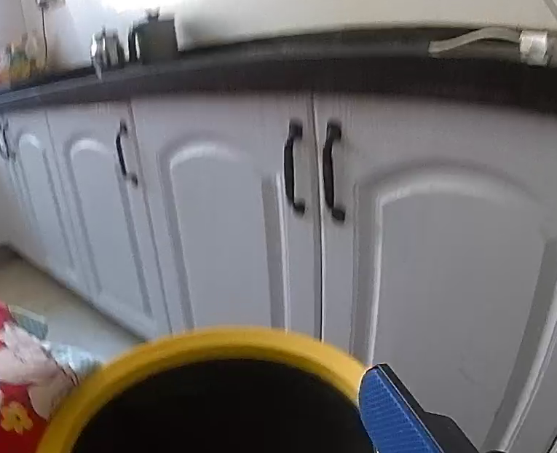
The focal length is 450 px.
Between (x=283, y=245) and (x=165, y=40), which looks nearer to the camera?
(x=283, y=245)

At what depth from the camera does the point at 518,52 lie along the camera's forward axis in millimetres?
364

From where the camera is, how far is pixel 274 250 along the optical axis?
677 mm

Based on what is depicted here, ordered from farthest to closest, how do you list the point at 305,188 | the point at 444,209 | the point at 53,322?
the point at 53,322, the point at 305,188, the point at 444,209

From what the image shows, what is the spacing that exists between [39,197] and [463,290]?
1.23 metres

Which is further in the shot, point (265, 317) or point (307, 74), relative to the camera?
point (265, 317)

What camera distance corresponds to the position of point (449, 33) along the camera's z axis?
89.2cm

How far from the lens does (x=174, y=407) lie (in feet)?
1.32

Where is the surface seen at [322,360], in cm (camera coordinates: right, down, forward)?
(4.1, 11.4, 37.4)

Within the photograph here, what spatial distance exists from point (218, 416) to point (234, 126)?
0.40 metres

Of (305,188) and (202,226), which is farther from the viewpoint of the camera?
(202,226)

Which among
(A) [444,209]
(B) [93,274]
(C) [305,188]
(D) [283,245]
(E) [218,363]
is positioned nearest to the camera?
(E) [218,363]

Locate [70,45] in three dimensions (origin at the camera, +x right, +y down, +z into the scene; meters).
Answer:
(-0.925, -0.862, 1.791)

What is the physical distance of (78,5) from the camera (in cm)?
166.2

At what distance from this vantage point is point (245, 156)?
0.64 meters

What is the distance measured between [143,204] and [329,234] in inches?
16.87

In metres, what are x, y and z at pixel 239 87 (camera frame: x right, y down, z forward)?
(-0.049, -0.189, 0.590)

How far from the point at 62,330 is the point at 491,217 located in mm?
1240

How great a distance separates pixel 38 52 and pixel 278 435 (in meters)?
2.16

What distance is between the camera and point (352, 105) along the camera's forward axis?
50.6 centimetres

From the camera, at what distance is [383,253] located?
1.814 ft

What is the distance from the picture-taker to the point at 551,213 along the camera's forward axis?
0.40 metres

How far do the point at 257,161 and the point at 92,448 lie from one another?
438 millimetres
